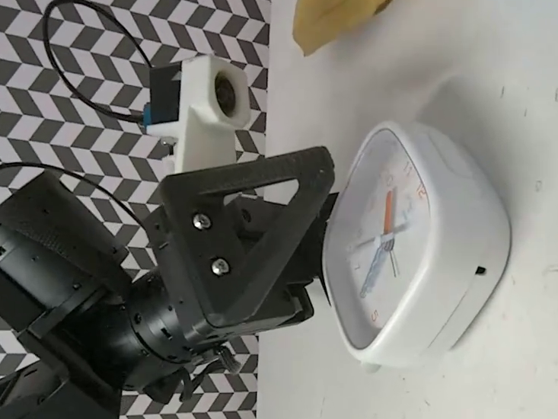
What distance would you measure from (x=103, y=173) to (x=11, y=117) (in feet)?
0.325

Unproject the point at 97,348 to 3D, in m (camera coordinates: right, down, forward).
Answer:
(-0.096, 0.070, 0.275)

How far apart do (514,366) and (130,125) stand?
0.537 metres

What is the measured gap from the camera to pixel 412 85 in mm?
259

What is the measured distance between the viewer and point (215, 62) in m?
0.294

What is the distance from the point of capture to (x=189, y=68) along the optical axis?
29.5 centimetres

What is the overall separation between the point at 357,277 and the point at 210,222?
7.0 cm

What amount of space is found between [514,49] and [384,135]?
0.055 meters

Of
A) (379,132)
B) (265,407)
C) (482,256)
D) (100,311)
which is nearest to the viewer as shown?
(482,256)

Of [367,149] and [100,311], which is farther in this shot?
[100,311]

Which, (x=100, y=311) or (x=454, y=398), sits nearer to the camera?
(x=454, y=398)

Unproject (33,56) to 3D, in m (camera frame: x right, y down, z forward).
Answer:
(-0.254, -0.142, 0.603)

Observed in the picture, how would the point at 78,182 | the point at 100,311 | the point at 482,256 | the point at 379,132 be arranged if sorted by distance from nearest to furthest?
the point at 482,256 < the point at 379,132 < the point at 100,311 < the point at 78,182

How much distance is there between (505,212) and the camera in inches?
7.32

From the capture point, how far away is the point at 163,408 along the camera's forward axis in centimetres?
61.9

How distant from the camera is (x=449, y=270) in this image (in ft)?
0.590

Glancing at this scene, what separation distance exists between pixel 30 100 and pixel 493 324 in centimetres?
55.5

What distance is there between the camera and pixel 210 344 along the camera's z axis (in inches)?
9.97

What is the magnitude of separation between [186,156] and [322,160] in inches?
3.11

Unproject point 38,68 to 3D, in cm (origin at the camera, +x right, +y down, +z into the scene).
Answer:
(-25.0, -13.1, 60.5)

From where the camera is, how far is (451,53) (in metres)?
0.232

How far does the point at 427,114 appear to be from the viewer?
0.244 metres

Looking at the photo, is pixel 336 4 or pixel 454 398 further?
pixel 336 4
